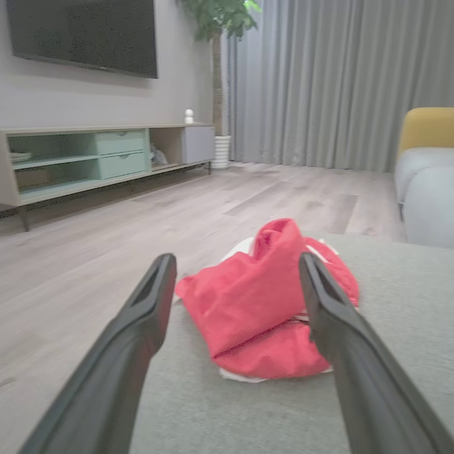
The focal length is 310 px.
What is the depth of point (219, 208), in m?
2.019
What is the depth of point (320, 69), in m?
3.439
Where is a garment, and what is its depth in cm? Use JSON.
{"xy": [244, 298], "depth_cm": 24.4}
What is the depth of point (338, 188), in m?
2.610
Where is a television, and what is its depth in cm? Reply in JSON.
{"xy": [89, 33], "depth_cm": 195.4}
